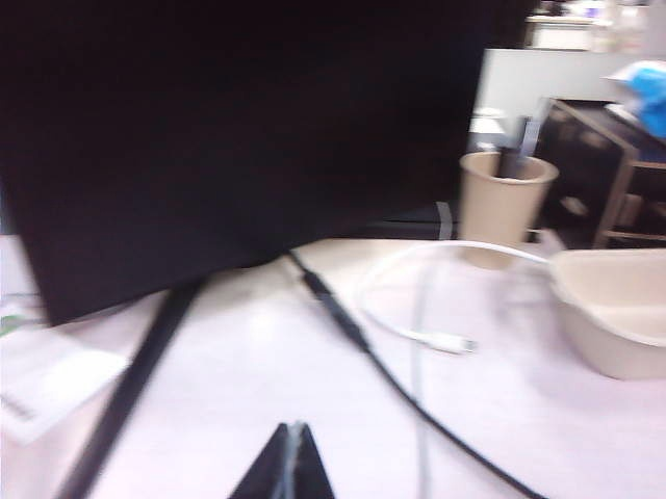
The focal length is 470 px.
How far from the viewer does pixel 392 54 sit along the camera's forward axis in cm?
34.3

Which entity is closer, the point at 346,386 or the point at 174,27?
the point at 174,27

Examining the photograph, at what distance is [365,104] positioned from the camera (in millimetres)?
351

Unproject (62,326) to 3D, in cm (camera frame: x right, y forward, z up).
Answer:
(-21.0, 35.8, -5.7)

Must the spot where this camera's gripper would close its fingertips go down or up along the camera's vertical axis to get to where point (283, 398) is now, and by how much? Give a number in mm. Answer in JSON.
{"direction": "down", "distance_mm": 57}

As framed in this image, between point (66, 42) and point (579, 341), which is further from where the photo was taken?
point (579, 341)

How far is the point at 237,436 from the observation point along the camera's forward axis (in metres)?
0.278

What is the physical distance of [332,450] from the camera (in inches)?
10.64

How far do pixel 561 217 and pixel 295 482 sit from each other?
474 millimetres

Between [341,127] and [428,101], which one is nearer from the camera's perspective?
[341,127]

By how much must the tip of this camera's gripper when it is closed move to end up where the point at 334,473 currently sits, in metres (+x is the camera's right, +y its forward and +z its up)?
(0.005, 0.163, -0.084)

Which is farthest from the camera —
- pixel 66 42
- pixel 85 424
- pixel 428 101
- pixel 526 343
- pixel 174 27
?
pixel 428 101

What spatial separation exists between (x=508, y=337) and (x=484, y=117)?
1.028ft

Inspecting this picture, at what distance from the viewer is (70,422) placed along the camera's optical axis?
283mm

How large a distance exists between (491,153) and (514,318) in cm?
16.3

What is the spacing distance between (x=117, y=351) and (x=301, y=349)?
0.130 meters

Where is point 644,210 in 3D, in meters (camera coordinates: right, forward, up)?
(0.256, 0.401, 0.034)

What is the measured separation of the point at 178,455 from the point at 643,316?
357 millimetres

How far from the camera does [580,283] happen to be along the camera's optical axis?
0.372 m

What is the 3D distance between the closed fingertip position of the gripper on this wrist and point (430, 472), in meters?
0.194

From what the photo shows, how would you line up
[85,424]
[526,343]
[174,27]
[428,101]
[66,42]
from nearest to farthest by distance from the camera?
1. [66,42]
2. [174,27]
3. [85,424]
4. [526,343]
5. [428,101]

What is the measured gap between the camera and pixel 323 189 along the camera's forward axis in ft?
1.204

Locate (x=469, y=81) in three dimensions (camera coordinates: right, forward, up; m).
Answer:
(0.108, 0.400, 0.143)

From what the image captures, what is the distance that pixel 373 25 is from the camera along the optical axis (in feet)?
1.058

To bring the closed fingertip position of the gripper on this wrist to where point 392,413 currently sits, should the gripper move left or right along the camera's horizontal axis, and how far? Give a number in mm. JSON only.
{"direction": "right", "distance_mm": 41}

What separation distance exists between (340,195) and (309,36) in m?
0.123

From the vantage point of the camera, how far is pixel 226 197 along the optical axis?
32.2cm
